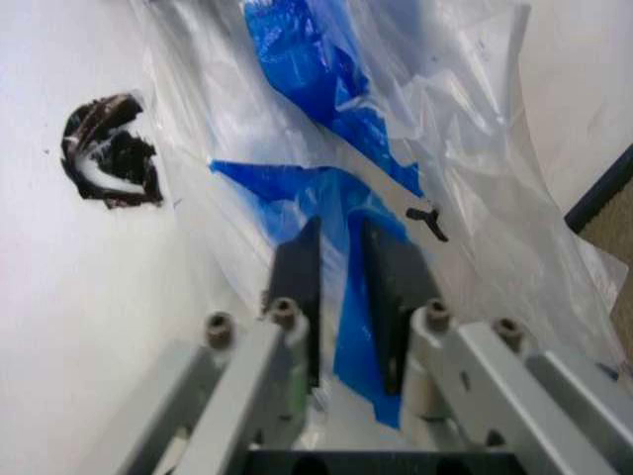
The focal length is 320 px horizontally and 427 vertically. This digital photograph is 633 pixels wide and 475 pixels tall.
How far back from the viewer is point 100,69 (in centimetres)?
20.3

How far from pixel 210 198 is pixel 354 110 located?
5.72 inches

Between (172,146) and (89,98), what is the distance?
5.4cm

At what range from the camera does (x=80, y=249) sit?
0.798ft

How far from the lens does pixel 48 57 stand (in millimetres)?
191

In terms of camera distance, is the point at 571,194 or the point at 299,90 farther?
the point at 571,194

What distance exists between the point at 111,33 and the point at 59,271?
0.14 m

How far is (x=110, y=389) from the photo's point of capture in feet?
1.00

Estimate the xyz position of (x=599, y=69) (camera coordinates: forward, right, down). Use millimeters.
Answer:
(389, 344, -154)

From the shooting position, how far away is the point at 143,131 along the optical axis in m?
0.23

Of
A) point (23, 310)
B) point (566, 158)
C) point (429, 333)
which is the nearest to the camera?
point (429, 333)

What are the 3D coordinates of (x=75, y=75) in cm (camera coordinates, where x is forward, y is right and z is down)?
(19.9, -15.1, -7.7)

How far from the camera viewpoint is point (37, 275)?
23.9 centimetres

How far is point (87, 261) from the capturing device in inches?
9.79

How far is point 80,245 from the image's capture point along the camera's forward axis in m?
0.24

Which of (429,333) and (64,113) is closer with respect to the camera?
(429,333)

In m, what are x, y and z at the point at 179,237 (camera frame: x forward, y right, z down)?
(0.269, -0.115, -0.001)

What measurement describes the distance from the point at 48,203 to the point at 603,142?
2.126 feet

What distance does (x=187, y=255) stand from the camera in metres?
0.28

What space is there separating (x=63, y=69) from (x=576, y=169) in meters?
0.59

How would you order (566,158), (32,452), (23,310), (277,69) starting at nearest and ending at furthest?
(277,69), (23,310), (32,452), (566,158)

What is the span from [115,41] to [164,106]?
0.04 metres

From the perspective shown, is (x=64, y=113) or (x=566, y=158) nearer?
(x=64, y=113)
